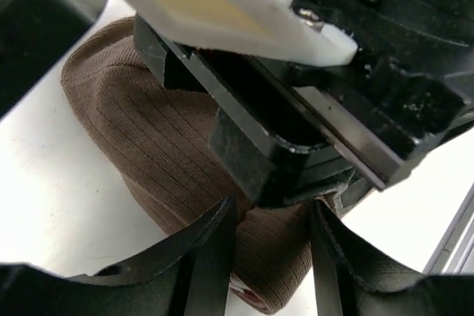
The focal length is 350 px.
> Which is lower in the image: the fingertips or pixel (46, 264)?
Pixel (46, 264).
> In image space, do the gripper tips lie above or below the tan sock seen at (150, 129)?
Below.
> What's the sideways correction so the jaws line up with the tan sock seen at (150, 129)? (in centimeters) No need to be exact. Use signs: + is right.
-5
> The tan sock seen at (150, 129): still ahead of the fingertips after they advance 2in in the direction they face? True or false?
False.
